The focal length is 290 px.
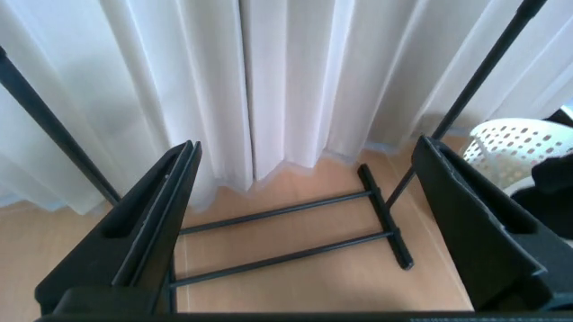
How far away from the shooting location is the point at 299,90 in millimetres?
847

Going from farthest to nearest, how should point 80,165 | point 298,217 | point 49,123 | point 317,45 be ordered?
point 298,217 → point 317,45 → point 80,165 → point 49,123

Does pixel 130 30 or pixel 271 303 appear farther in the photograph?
pixel 271 303

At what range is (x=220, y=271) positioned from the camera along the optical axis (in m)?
0.927

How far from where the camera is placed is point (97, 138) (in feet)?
2.604

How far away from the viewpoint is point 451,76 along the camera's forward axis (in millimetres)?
1000

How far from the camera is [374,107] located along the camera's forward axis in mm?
945

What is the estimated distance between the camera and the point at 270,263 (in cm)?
94.7

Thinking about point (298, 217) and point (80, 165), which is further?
point (298, 217)

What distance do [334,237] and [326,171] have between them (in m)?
0.281

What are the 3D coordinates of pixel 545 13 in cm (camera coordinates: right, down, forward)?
(73.8, -42.2, 84.1)

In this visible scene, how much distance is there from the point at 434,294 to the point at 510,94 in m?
0.834

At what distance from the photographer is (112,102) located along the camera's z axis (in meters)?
0.716

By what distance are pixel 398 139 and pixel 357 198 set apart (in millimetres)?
302

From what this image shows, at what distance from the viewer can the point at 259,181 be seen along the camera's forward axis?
1.146m

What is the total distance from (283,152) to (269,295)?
497mm

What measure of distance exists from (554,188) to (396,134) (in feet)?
1.816

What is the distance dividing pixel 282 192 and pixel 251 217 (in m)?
0.156

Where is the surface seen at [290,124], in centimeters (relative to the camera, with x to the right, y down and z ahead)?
(1.0, -12.1, 98.0)

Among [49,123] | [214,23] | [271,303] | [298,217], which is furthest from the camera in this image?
[298,217]

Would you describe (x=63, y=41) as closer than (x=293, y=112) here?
Yes

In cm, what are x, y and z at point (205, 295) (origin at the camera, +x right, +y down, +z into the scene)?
(-24.7, 40.9, 88.9)

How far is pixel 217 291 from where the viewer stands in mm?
898
